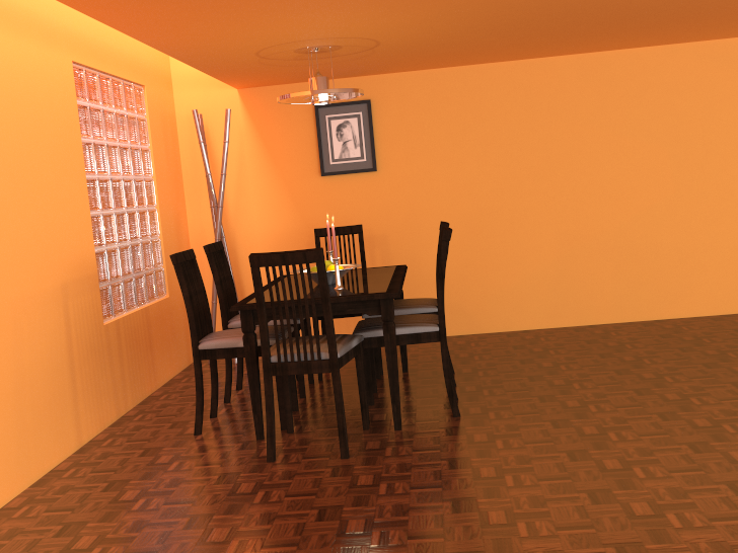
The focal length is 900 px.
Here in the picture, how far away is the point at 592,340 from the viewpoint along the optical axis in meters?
5.26

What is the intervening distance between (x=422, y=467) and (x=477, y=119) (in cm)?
306

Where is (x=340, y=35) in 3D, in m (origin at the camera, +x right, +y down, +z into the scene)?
(-0.13, -1.12, 4.16)

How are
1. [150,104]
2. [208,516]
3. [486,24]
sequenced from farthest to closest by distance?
1. [150,104]
2. [486,24]
3. [208,516]

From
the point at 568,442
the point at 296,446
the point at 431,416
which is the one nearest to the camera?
the point at 568,442

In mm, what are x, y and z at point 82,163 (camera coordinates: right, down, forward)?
(-1336, -527, 4178)

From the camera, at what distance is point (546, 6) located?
392 cm

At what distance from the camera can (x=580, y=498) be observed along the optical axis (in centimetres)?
275

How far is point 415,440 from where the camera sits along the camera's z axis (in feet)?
11.6

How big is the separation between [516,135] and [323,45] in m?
1.77

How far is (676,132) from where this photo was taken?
18.5ft

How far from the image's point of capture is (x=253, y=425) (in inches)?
157

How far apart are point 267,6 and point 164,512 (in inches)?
73.5

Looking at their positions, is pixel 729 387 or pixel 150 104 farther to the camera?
pixel 150 104

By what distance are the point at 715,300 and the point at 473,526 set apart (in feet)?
12.1

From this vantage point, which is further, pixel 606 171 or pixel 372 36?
pixel 606 171

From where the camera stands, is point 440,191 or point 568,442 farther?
point 440,191

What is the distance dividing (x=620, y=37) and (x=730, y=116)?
1.03 meters

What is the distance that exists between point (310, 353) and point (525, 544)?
1.22 meters

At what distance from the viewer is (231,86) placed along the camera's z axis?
579 centimetres

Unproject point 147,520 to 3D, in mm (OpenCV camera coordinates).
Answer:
(-718, 790, 2906)

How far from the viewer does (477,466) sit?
3.15 metres

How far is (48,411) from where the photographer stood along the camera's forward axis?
3.60 metres
